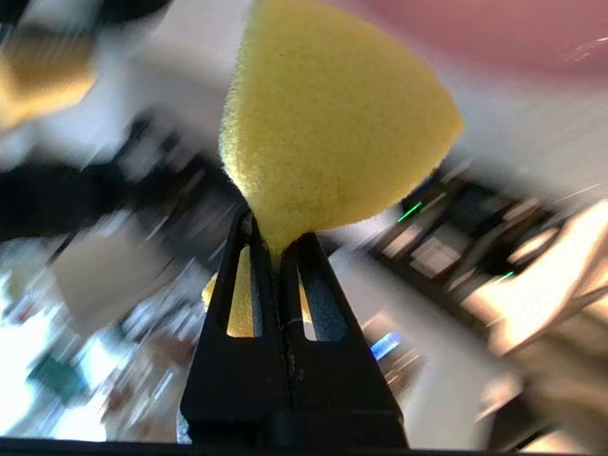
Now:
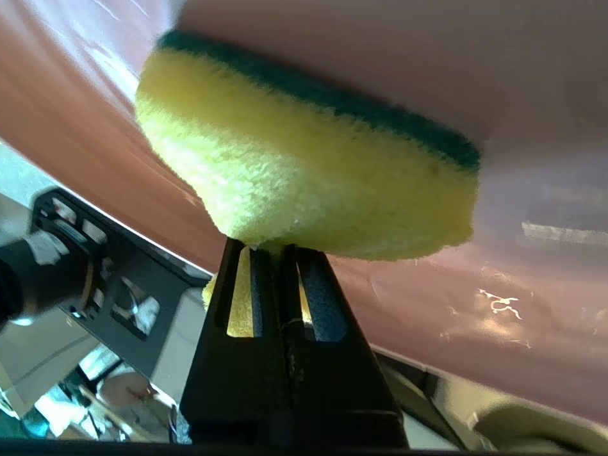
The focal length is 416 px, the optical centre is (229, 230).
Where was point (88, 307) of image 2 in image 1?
[170, 225]
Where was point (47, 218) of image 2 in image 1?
[145, 137]
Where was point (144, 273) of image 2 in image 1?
[228, 191]
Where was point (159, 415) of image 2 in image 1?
hidden
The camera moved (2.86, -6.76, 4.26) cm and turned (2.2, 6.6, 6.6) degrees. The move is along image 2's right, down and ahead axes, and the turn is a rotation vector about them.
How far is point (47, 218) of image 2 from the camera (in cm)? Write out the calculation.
Match in image 1: (145, 137)
Lens distortion: small
Without the rotation = (145, 137) rotated by (-2.2, -6.6, -6.6) degrees = (85, 164)
Disparity in y = 164 - 218 = -54 px
Pixels from centre = 164 - 230 = -66 px
Depth = (focal length · move down - pixels from centre · move ahead) / disparity = (416 · (-6.76) - (-66) · 4.26) / (-54) = (-2812.16 - (-281.16)) / (-54) = -2531 / (-54) = 46.9 cm
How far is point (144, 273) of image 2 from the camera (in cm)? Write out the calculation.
Match in image 1: (228, 191)
Lens distortion: small
Without the rotation = (228, 191) rotated by (-2.2, -6.6, -6.6) degrees = (176, 210)
Disparity in y = 210 - 273 = -63 px
Pixels from centre = 210 - 230 = -20 px
Depth = (focal length · move down - pixels from centre · move ahead) / disparity = (416 · (-6.76) - (-20) · 4.26) / (-63) = (-2812.16 - (-85.2)) / (-63) = -2726.96 / (-63) = 43.3 cm
